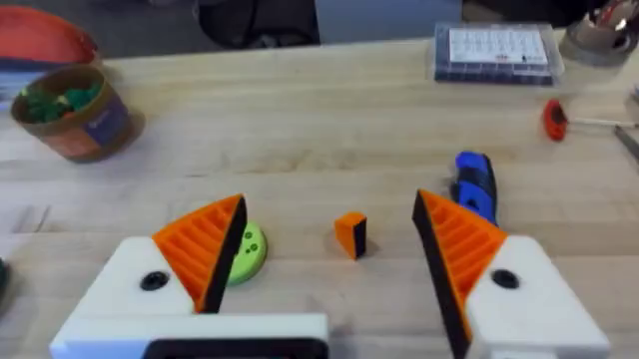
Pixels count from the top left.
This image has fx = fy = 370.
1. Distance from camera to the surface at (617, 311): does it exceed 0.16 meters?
yes
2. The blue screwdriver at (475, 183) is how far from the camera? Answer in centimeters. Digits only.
45.1
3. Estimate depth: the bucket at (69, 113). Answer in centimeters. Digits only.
55.5
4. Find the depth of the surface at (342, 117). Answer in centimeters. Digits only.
59.2
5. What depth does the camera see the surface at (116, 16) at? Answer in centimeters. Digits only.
264.5
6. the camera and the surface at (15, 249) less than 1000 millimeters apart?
yes
